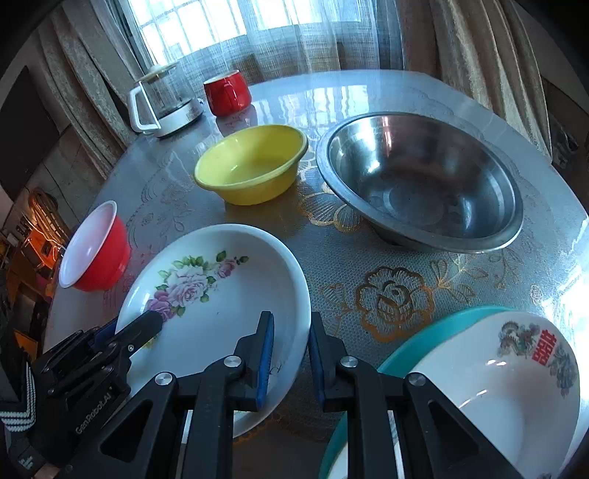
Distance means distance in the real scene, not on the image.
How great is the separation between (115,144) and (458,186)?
1.196 metres

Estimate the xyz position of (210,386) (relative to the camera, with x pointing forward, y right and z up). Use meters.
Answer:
(0.061, -0.026, -0.042)

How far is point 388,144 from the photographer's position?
18.4 centimetres

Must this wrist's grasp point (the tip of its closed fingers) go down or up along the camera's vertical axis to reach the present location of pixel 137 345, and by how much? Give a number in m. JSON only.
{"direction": "down", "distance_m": 0.022}

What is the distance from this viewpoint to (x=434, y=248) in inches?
3.80

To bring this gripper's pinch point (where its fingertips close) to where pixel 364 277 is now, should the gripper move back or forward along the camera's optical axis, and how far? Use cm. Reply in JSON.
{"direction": "forward", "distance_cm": 2.3}

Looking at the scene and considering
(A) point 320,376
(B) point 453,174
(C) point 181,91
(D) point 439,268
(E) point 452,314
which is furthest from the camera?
(C) point 181,91

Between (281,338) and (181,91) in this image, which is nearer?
(281,338)

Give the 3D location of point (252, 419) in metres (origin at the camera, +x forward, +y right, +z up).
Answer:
(0.084, -0.017, -0.075)

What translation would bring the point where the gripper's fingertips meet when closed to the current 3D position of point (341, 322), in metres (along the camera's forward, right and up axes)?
(0.009, 0.032, -0.006)

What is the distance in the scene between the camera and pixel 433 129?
6.44 inches

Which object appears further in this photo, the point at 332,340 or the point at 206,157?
the point at 206,157

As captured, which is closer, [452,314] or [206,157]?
[452,314]

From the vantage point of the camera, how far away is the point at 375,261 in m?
0.156

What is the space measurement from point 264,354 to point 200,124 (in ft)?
1.584

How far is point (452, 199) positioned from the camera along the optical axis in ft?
0.550

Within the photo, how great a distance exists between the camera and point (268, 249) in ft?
0.479

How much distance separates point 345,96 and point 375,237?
343mm

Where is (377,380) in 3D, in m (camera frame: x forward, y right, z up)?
(0.064, 0.030, -0.042)

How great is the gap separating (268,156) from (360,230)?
0.138 metres

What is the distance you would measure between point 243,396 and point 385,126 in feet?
0.764

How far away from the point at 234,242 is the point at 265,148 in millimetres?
137

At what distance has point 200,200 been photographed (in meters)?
0.238

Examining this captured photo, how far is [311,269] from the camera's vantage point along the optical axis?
0.537 feet

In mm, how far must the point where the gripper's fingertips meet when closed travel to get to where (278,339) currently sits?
14

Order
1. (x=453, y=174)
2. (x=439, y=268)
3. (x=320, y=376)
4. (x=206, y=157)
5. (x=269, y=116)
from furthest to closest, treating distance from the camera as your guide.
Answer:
1. (x=269, y=116)
2. (x=206, y=157)
3. (x=453, y=174)
4. (x=439, y=268)
5. (x=320, y=376)

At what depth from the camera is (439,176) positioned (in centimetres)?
17.7
